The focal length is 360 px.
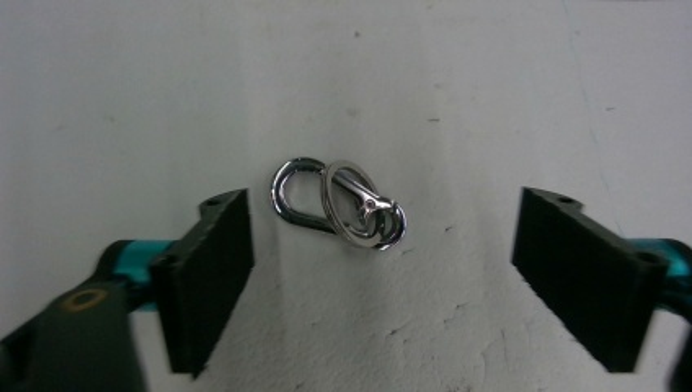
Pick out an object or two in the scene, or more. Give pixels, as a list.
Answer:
- key ring (369,204)

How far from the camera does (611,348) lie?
0.229ft

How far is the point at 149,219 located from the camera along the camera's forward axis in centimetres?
11.3

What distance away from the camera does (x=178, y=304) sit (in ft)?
0.202

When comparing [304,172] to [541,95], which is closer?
[304,172]

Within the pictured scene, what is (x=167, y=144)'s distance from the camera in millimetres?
117

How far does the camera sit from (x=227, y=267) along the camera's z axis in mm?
80

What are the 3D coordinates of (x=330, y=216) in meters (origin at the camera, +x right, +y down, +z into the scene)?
(-0.005, 0.007, 0.118)

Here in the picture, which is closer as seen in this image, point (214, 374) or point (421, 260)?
point (214, 374)

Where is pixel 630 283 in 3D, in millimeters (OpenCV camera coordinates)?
(52, 16, 64)

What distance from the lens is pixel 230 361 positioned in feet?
0.369

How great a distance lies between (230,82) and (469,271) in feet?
0.366

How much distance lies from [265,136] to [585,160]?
0.137 meters

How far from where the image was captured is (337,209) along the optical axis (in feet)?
0.397

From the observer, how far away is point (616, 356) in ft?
0.226

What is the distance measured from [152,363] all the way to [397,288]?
0.078 m

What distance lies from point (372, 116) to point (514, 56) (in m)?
0.073
